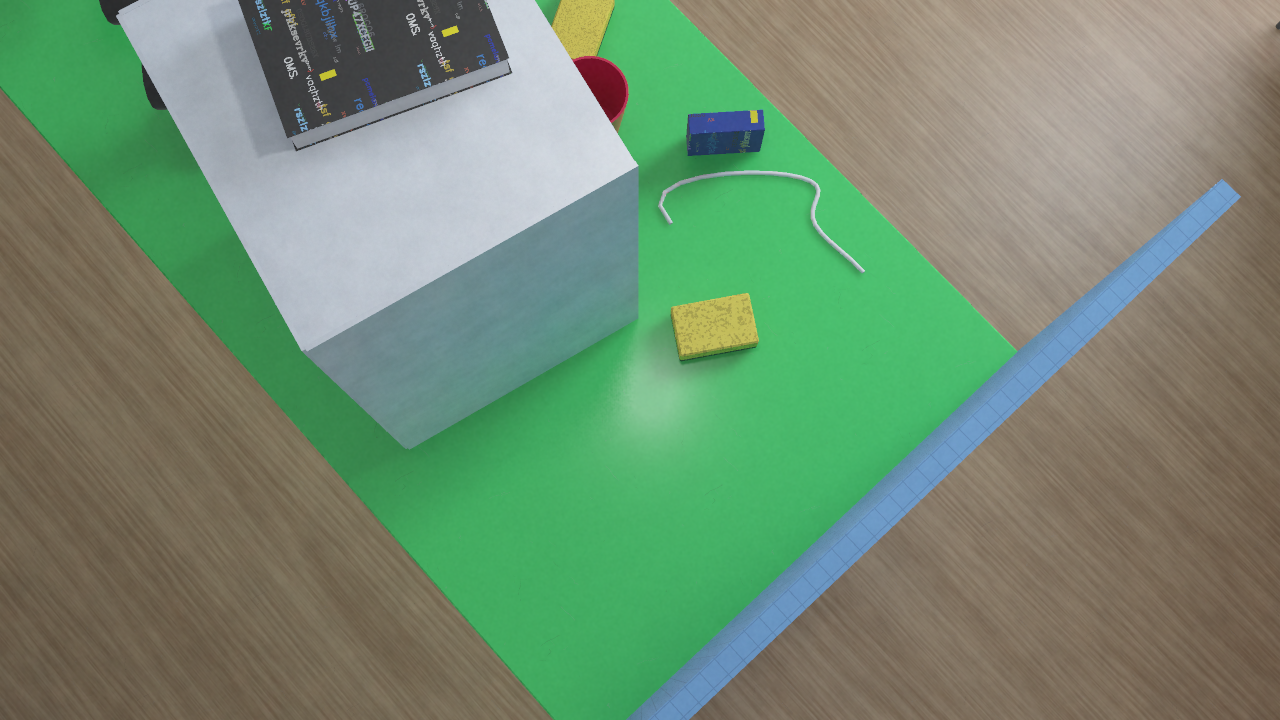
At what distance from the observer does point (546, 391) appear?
1.713m

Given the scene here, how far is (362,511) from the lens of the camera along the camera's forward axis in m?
2.518

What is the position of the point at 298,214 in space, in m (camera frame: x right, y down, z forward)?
(-0.282, -0.120, 1.199)

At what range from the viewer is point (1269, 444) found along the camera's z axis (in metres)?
2.542

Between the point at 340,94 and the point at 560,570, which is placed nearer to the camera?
the point at 340,94

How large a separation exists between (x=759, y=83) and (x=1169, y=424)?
3.124 ft

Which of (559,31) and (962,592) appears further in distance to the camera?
(962,592)

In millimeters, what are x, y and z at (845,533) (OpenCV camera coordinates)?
(153, 129, 1084)

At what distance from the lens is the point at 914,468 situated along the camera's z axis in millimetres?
1094

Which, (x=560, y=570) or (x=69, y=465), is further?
(x=69, y=465)

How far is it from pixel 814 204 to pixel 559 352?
14.28 inches

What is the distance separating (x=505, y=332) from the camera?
1458 mm

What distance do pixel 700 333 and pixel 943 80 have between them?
120.3 cm

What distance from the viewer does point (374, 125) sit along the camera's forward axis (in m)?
1.216

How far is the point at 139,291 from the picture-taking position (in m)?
2.599

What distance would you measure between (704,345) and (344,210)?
1.960 feet

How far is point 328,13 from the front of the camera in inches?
47.34

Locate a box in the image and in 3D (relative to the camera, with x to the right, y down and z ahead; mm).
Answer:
(725, 132), at (100, -266, 1703)
